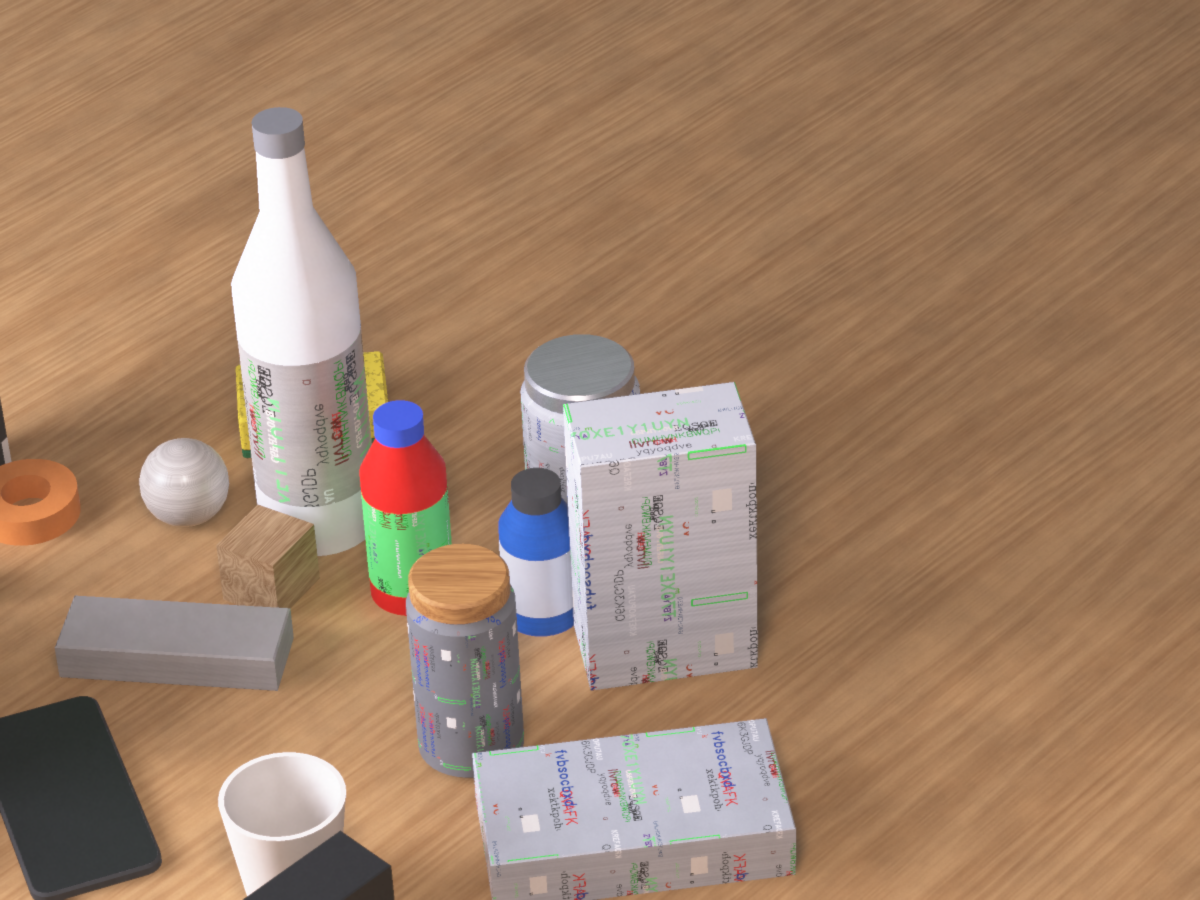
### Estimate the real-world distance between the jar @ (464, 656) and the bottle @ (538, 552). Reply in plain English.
The bottle @ (538, 552) lies at a distance from the jar @ (464, 656) of about 0.14 metres.

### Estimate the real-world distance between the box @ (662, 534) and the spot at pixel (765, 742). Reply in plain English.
The spot at pixel (765, 742) lies at a distance from the box @ (662, 534) of about 0.14 metres.

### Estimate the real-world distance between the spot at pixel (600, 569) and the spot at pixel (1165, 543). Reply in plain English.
The spot at pixel (1165, 543) lies at a distance from the spot at pixel (600, 569) of about 0.38 metres.

